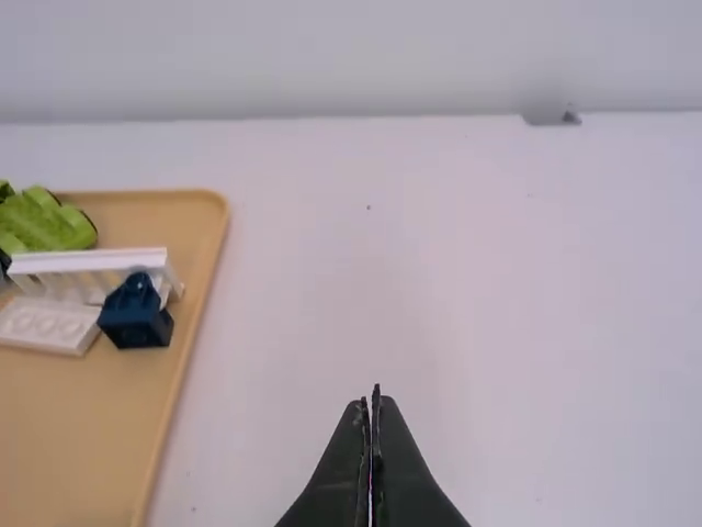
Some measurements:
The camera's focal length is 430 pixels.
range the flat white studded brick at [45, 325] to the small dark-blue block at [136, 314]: 0.07 meters
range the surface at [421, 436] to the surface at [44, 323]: 0.24 meters
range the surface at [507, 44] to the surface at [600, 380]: 0.39 meters
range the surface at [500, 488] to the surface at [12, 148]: 0.55 meters
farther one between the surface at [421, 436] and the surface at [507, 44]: the surface at [507, 44]
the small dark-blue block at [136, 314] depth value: 0.25 meters
